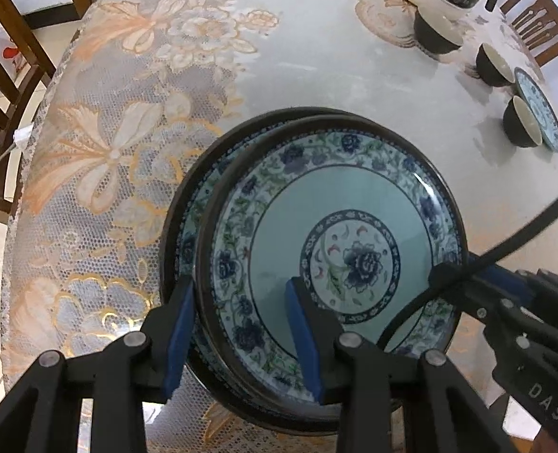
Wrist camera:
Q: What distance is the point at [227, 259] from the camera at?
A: That's 12 cm.
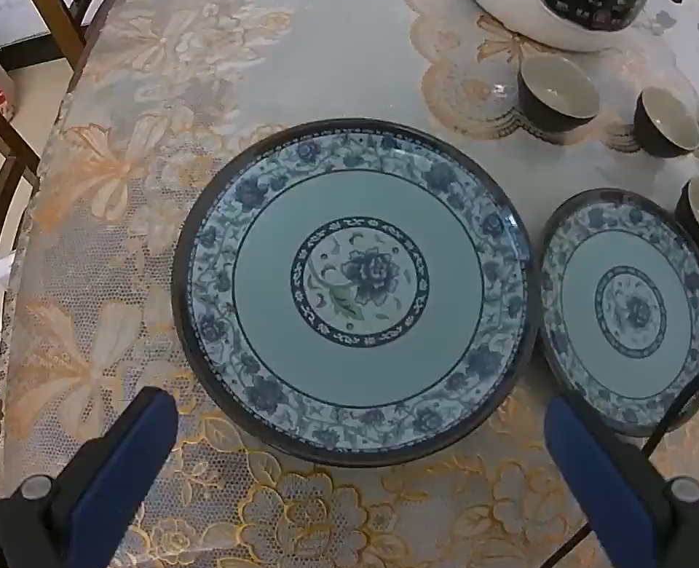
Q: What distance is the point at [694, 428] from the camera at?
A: That's 20 cm.
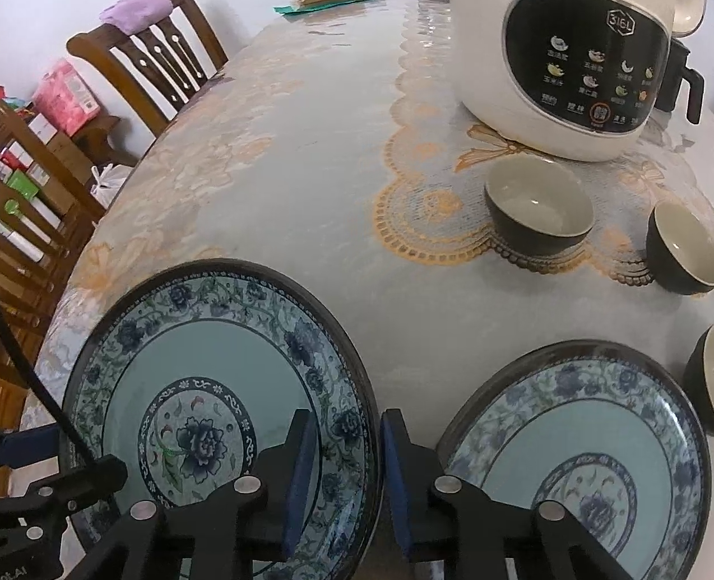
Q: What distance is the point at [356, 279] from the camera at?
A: That's 17 cm.
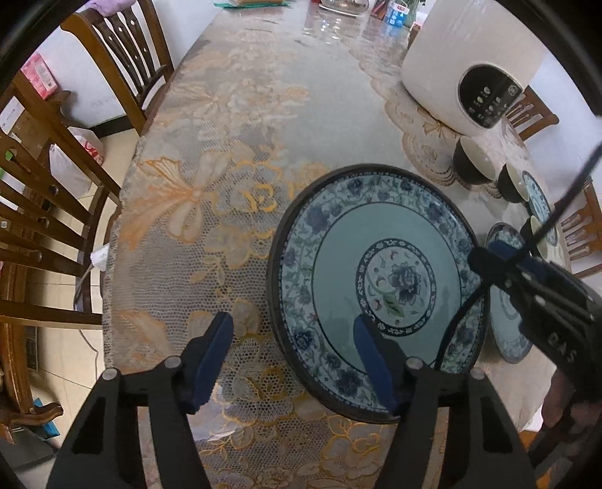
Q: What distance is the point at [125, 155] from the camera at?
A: That's 97 cm.
